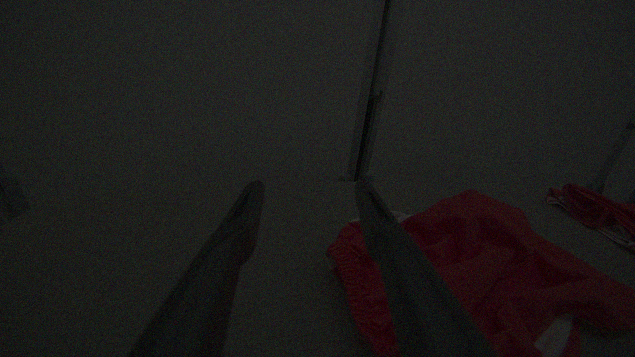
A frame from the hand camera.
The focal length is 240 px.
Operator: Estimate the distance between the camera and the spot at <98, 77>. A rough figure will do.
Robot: 61 centimetres.
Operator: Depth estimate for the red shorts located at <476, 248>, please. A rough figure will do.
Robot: 24 centimetres.
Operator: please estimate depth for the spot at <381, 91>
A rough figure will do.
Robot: 72 centimetres.
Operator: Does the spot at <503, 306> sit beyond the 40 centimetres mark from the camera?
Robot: No.
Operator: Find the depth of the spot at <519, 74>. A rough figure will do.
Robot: 73 centimetres.
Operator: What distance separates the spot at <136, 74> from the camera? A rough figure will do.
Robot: 62 centimetres.
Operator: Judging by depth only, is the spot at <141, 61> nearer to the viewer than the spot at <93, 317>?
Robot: No.
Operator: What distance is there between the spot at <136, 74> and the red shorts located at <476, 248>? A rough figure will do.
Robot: 83 centimetres.
